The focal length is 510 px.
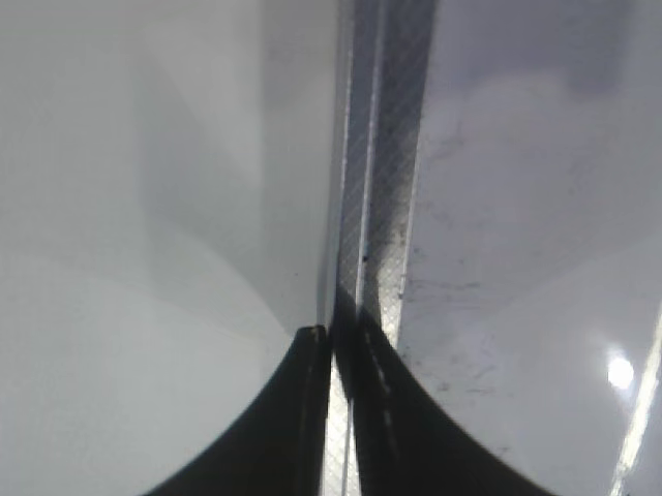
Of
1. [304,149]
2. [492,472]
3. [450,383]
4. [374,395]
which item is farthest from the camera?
[450,383]

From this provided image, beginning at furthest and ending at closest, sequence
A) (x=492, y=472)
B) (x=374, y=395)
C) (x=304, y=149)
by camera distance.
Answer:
(x=304, y=149)
(x=374, y=395)
(x=492, y=472)

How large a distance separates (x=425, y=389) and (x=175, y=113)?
0.089 m

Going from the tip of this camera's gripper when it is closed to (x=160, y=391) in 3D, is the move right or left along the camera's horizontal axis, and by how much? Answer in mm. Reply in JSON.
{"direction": "left", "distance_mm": 46}

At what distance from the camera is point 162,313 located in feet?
0.399

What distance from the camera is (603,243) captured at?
0.118 metres

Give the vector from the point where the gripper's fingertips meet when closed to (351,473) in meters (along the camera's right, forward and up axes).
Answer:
(0.003, 0.016, -0.029)

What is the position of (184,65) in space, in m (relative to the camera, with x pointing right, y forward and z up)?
(-0.029, 0.101, 0.033)

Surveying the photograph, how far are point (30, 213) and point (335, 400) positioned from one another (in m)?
0.081

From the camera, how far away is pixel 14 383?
0.126 m

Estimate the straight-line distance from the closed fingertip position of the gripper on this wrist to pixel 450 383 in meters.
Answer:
0.029

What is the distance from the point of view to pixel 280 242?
0.117 meters

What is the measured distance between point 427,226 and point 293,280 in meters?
0.034

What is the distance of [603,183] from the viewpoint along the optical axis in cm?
11.3

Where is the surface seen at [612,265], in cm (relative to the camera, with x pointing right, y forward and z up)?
(6.6, 12.0, -0.8)

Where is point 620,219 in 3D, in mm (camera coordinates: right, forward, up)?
(65, 116, 3)

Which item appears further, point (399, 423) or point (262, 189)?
point (262, 189)

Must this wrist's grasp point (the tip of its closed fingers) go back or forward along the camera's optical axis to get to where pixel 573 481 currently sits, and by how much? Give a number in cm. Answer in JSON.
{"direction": "forward", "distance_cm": 2.7}

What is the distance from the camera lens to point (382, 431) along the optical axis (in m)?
0.076

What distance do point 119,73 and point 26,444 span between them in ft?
0.327

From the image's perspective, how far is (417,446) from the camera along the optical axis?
72mm

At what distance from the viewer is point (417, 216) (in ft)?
0.365

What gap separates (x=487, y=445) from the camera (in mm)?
139

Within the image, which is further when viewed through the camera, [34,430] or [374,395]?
[34,430]

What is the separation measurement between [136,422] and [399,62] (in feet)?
0.360

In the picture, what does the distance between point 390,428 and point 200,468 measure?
0.028m
